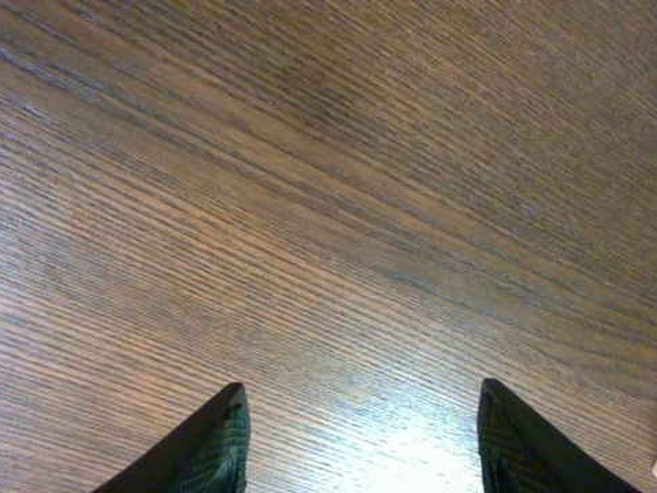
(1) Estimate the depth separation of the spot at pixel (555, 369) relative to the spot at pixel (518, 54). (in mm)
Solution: 28 millimeters
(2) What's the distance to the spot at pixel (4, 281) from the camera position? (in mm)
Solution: 134 millimeters
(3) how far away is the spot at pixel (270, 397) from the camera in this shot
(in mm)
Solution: 152 millimeters
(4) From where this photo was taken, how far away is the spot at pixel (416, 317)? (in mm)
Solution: 152 millimeters
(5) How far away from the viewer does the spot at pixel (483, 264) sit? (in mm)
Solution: 150 millimeters
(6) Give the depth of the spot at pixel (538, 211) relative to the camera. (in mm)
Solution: 148 millimeters
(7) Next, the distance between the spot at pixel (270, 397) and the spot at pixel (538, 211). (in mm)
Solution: 112 millimeters
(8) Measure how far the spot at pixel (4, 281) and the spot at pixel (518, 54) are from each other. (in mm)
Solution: 168 millimeters
